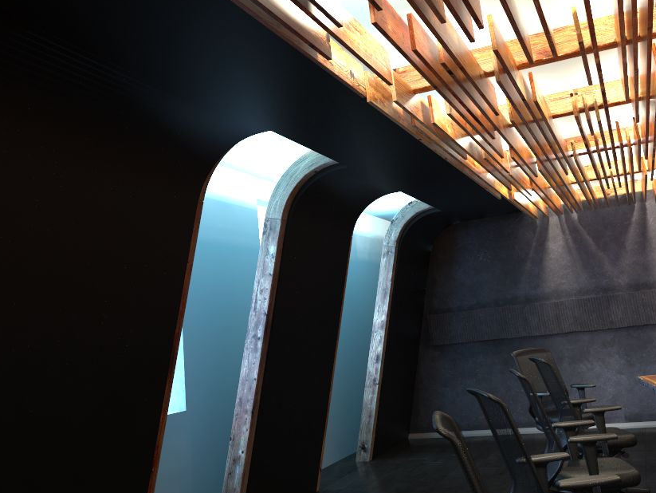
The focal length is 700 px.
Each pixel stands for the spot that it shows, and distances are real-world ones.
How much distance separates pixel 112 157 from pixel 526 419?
7821 millimetres

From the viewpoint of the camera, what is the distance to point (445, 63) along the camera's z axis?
3.65 m

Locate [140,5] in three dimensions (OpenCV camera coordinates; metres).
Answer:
(-0.83, -1.05, 2.97)

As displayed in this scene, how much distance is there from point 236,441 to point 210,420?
0.74 metres

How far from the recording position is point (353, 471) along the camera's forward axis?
29.0ft

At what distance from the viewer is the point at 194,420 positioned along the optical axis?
6868 millimetres

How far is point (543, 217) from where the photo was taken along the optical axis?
33.8 ft

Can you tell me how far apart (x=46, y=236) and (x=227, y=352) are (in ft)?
12.5

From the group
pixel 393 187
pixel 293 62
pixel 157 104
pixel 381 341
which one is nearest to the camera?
pixel 293 62

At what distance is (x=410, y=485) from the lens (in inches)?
303

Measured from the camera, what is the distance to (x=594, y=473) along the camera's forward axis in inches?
177

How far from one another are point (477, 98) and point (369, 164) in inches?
78.1

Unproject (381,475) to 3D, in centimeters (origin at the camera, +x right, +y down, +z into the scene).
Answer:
(61, 256, 836)

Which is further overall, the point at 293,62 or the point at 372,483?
the point at 372,483

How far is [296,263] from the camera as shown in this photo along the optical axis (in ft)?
22.2

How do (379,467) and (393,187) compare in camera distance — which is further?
(379,467)

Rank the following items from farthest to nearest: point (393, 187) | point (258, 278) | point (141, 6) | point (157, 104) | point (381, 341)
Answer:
point (381, 341), point (393, 187), point (258, 278), point (157, 104), point (141, 6)

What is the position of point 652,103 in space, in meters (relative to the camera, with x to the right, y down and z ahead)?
(2.46, -1.08, 5.17)

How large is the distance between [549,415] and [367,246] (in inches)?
200

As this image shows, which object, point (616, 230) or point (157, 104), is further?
point (616, 230)

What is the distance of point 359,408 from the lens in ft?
34.8

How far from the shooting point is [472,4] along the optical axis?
3008 mm

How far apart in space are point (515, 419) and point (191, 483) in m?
5.28
